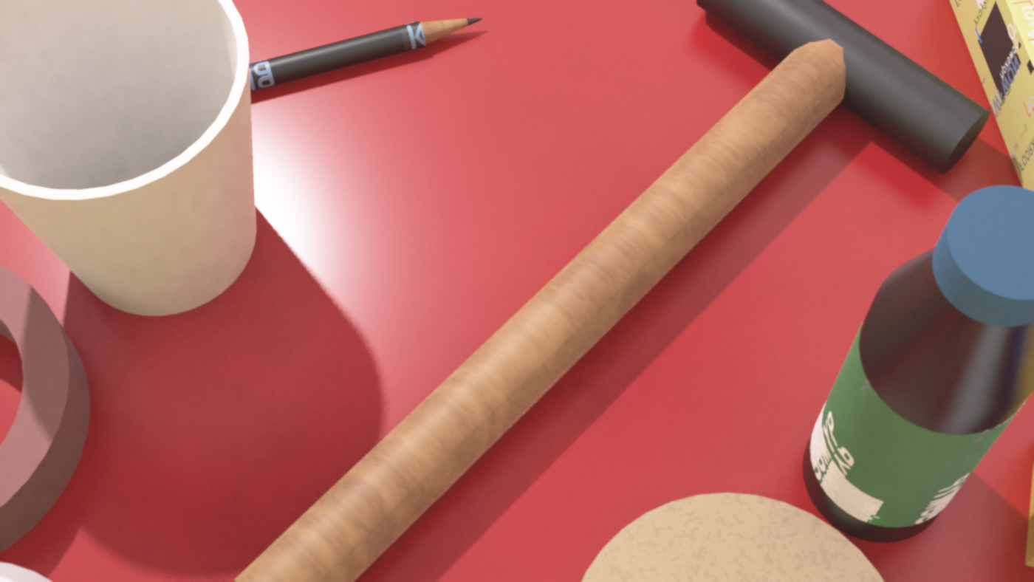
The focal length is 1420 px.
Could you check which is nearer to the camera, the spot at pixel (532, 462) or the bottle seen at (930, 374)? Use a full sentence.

Of the spot at pixel (532, 462) and the bottle seen at (930, 374), the one in front from the camera's view is the bottle seen at (930, 374).

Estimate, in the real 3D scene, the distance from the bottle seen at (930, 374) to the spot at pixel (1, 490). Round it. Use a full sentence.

A straight line from the bottle seen at (930, 374) to the spot at pixel (1, 490) would be 27 centimeters long.

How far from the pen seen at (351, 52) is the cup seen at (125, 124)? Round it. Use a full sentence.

The segment joining the cup seen at (125, 124) and the pen seen at (351, 52) has a length of 9 centimeters.

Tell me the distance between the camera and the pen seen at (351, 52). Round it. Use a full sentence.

The estimated depth of the pen seen at (351, 52) from the camera is 52 centimeters.

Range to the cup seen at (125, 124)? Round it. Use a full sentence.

Seen from the camera, the cup seen at (125, 124) lies at a depth of 48 centimeters.

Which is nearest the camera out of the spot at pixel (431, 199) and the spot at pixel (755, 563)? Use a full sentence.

The nearer to the camera, of the spot at pixel (431, 199) and the spot at pixel (755, 563), is the spot at pixel (755, 563).

